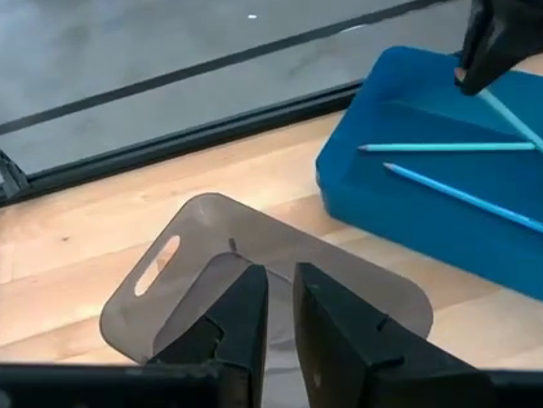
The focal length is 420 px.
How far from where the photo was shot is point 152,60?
2078 millimetres

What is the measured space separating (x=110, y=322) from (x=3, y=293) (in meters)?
0.181

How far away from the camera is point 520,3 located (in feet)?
0.811

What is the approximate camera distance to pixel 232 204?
13.03 inches

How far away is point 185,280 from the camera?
1.210 ft

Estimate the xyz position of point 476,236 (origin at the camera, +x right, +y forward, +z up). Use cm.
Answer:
(15.3, 32.8, -2.5)

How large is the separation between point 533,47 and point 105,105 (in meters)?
1.917

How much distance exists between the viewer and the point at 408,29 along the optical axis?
2.031 meters

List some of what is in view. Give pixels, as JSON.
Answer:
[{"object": "light blue pencil", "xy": [523, 131]}]

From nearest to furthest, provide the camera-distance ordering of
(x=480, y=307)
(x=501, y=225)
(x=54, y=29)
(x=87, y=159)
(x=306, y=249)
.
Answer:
1. (x=306, y=249)
2. (x=480, y=307)
3. (x=501, y=225)
4. (x=87, y=159)
5. (x=54, y=29)

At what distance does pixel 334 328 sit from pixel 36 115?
87.04 inches

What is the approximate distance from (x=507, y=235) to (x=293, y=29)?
76.66 inches

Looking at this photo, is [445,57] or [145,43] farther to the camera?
[145,43]

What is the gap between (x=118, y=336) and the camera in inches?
11.43

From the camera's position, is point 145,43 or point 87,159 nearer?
point 87,159

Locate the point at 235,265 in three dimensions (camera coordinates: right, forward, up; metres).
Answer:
(-0.035, 0.388, -0.057)

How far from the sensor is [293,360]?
0.339 meters

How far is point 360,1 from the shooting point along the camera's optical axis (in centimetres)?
219.2
